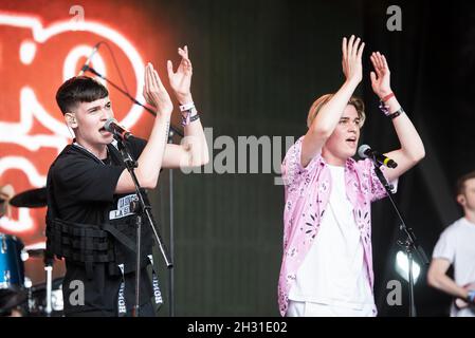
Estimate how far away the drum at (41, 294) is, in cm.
588.3
